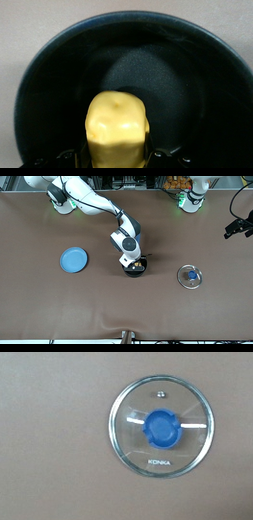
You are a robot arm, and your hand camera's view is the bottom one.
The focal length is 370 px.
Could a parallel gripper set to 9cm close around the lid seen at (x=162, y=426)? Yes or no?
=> No.
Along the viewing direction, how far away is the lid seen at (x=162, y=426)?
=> Around 0.566m.
